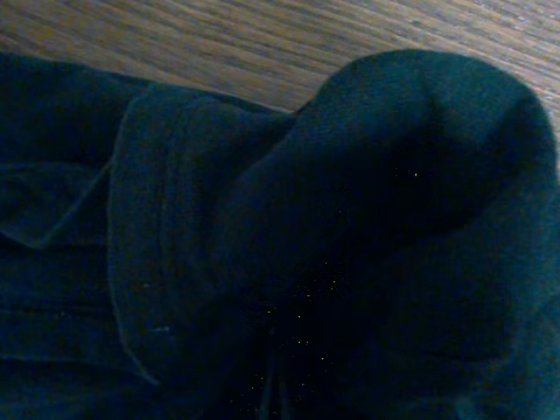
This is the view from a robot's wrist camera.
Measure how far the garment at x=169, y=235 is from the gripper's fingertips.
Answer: That's about 0.038 m.
